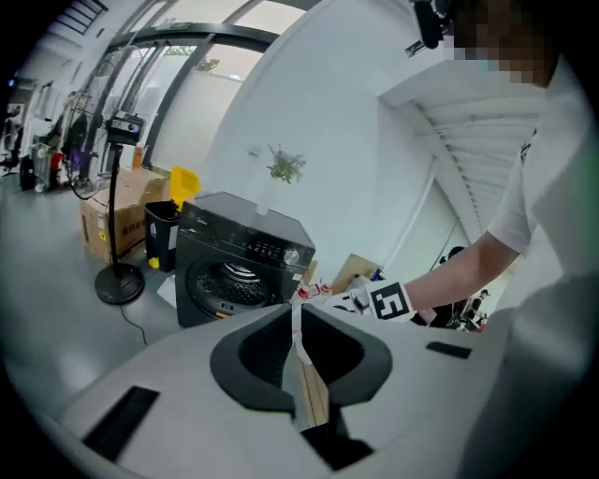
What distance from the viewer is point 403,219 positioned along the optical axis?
1555mm

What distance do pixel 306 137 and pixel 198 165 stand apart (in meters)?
1.09

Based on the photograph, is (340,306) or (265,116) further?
(265,116)

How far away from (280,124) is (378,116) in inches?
39.53

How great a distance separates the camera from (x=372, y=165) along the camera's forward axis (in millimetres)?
1235

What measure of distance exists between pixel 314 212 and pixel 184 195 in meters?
1.20

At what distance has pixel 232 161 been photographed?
1020mm

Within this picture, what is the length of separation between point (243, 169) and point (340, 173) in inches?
33.68

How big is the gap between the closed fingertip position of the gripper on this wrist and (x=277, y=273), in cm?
50.6

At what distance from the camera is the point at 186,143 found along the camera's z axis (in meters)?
1.05

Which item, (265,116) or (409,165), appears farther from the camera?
(409,165)

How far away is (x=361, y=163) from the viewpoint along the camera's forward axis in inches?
47.66

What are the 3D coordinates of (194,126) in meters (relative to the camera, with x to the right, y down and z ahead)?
(-1.080, -1.142, 1.006)

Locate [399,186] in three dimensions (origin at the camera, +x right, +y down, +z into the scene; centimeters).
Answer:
(114.2, -59.7, 137.7)

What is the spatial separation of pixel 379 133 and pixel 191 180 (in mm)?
1806

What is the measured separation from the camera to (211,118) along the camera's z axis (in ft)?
3.32

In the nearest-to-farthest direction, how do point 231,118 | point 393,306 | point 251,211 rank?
point 393,306 → point 251,211 → point 231,118

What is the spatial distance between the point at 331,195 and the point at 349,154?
0.42 m

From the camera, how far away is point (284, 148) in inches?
41.53

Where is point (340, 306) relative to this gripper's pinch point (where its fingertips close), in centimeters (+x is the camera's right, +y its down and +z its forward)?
(6.9, 7.8, 14.1)

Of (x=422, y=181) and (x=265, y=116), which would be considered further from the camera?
(x=422, y=181)

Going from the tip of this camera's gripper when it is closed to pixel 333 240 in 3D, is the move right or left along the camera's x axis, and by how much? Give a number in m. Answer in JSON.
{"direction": "right", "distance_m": 0.346}

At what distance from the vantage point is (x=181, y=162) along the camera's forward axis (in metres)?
1.11

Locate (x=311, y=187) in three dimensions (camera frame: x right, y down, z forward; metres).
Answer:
(0.100, -0.456, 1.219)

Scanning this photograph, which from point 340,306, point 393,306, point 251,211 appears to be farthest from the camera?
point 251,211

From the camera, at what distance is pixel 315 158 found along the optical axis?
112.8 cm

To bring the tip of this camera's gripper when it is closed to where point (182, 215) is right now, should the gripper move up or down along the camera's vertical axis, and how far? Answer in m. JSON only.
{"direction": "up", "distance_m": 0.142}
